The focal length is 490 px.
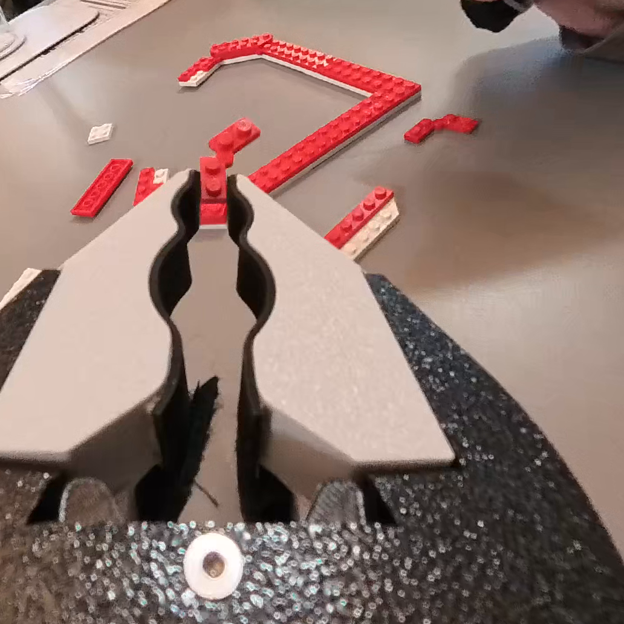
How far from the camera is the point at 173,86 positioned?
0.331 meters

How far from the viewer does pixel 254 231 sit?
0.106 metres

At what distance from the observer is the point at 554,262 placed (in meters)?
0.200

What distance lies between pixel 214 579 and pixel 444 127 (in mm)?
243

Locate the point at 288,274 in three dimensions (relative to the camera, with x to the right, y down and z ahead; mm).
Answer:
(-6, -8, 96)

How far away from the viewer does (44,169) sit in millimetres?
293

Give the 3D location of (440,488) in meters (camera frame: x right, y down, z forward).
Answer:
(0.014, 0.020, 0.070)

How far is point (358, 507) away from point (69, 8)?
2.122 ft

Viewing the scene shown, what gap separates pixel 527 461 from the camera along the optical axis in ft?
0.247

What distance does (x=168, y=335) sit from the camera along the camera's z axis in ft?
0.260

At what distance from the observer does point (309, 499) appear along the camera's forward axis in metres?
0.082

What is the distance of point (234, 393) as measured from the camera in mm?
184

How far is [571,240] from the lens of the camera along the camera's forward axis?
204 mm

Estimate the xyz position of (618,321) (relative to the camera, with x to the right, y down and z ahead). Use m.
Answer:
(0.093, -0.001, 0.184)
